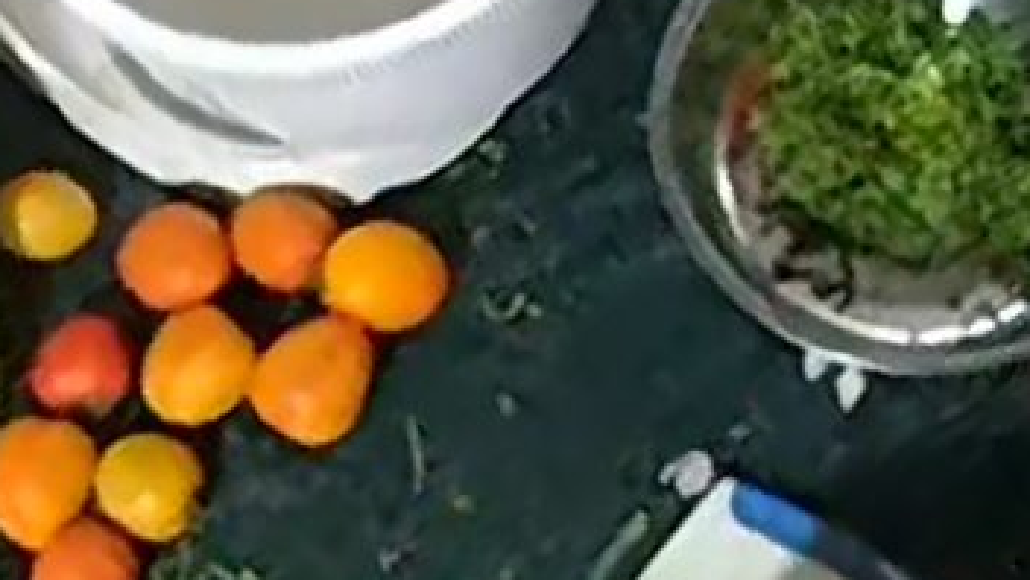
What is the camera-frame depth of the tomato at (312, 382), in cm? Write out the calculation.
Edges: (318, 314), (318, 451)
Physical size across the view ≈ 4.7 cm
Size in the image = 451 − 314 = 137 px
Focal length ≈ 2090 px
Depth = focal length × physical size / size in the image = 2090 × 4.7 / 137 = 71.7 cm
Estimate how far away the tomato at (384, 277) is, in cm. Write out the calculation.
Edges: (319, 277), (451, 277)
Physical size across the view ≈ 4.6 cm
Size in the image = 451 − 319 = 132 px
Depth = focal length × physical size / size in the image = 2090 × 4.6 / 132 = 72.8 cm
